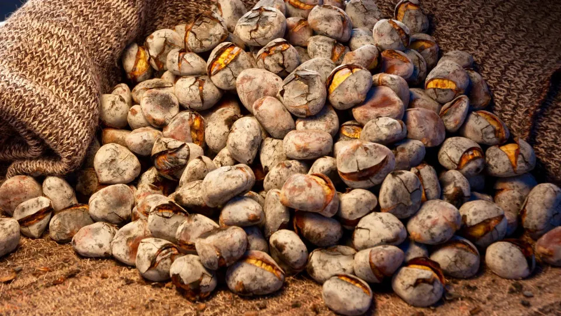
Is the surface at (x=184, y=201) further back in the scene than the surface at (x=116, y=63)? No
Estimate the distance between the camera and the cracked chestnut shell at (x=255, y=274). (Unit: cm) About 37.7 centimetres.
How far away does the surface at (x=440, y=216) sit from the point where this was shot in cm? Somewhere near 39.0 centimetres.
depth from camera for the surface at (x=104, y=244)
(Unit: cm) Maybe 41.8 centimetres.
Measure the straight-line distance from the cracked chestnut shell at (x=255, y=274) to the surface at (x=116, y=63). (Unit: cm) Approximately 19.7 centimetres.
